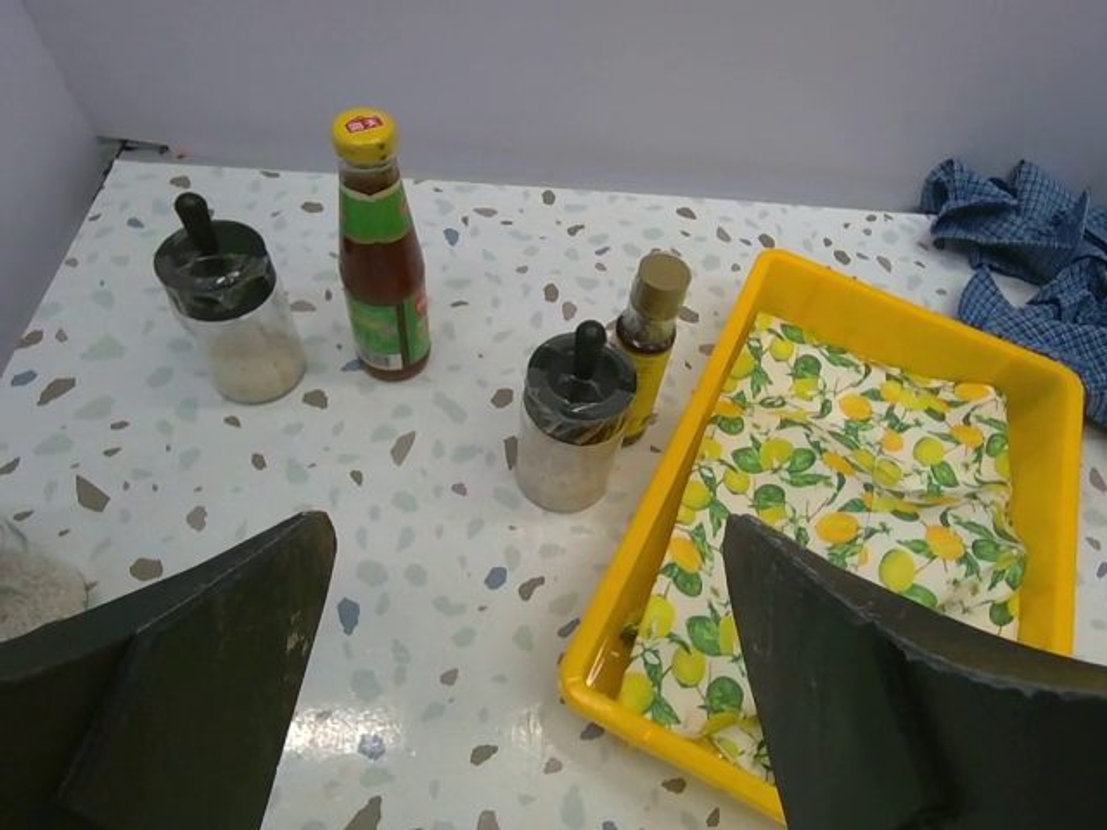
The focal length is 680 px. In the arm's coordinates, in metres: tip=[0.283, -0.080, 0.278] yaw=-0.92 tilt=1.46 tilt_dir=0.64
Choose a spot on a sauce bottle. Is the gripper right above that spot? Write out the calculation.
Sauce bottle: pixel (377, 255)
Going straight down, the gripper lands at: (499, 745)
Error right in the image ≈ -0.085 m
Error up in the image ≈ 0.240 m
Image right, in the arm's axes = (cos(yaw), sin(yaw)) = (cos(-0.92), sin(-0.92)) = (0.606, -0.796)
Image up, in the arm's axes = (-sin(yaw), cos(yaw)) = (0.796, 0.606)
Move = error right × image right + error up × image up = -0.085 × (0.606, -0.796) + 0.240 × (0.796, 0.606) = (0.140, 0.213) m
Target = tip + move = (0.283, -0.080) + (0.140, 0.213) = (0.423, 0.133) m
Distance to move = √(0.140² + 0.213²) = 0.255 m
Lined up (within 0.02 m)? 0.255 ≥ 0.02, so no
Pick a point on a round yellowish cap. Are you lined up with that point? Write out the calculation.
Round yellowish cap: pixel (364, 134)
Going straight down, the gripper lands at: (499, 745)
Error right in the image ≈ -0.085 m
Error up in the image ≈ 0.250 m
Image right, in the arm's axes = (cos(yaw), sin(yaw)) = (cos(-0.92), sin(-0.92)) = (0.606, -0.796)
Image up, in the arm's axes = (-sin(yaw), cos(yaw)) = (0.796, 0.606)
Move = error right × image right + error up × image up = -0.085 × (0.606, -0.796) + 0.250 × (0.796, 0.606) = (0.147, 0.219) m
Target = tip + move = (0.283, -0.080) + (0.147, 0.219) = (0.430, 0.139) m
Distance to move = √(0.147² + 0.219²) = 0.264 m
Lined up (within 0.02 m)? 0.264 ≥ 0.02, so no
